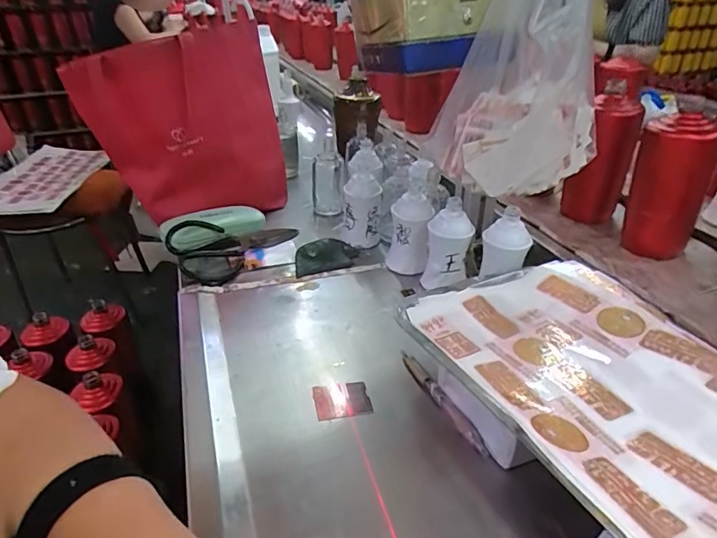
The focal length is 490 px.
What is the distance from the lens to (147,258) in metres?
1.913

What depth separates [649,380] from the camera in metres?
0.410

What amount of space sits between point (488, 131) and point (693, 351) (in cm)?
27.3

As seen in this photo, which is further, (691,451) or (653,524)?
(691,451)

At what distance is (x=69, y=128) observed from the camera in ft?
7.139

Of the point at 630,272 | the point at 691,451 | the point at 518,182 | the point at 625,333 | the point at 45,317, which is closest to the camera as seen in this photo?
the point at 691,451

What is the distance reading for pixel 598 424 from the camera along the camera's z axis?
0.377m

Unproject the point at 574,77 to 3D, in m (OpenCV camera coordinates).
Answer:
(0.207, -0.185, 0.475)

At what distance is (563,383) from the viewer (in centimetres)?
41.3

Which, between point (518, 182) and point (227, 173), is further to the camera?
point (227, 173)

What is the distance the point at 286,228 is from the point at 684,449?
0.556 meters

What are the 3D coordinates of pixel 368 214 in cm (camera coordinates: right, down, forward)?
(1.3, -7.8, 69.8)

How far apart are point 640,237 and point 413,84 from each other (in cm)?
60.5

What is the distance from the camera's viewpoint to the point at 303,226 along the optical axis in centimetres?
79.5

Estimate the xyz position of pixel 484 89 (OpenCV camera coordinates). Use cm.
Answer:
(12.9, -18.4, 50.4)

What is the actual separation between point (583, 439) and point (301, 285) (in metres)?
0.378

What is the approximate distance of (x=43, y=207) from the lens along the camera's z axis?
4.022ft

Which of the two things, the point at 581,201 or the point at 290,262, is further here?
the point at 581,201

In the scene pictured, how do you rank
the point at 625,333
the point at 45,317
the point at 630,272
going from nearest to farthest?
the point at 625,333, the point at 630,272, the point at 45,317

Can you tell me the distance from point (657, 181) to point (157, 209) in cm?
70.9

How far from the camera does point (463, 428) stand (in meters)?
0.429

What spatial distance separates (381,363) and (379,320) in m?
0.066

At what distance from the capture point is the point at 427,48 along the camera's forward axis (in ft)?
1.537
